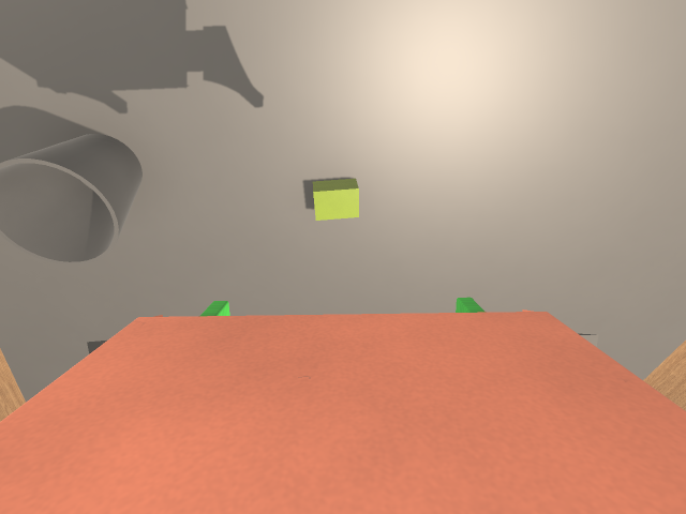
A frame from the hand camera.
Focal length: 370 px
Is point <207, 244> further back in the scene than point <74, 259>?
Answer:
Yep
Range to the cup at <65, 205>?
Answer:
12.5 inches
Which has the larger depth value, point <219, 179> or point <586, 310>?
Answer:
Point <586, 310>
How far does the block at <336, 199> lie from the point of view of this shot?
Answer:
13.8 inches
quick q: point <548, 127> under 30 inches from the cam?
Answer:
Yep
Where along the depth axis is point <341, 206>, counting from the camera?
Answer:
14.0 inches
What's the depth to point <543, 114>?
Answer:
13.6 inches
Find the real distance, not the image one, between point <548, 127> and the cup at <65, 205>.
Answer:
17.3 inches
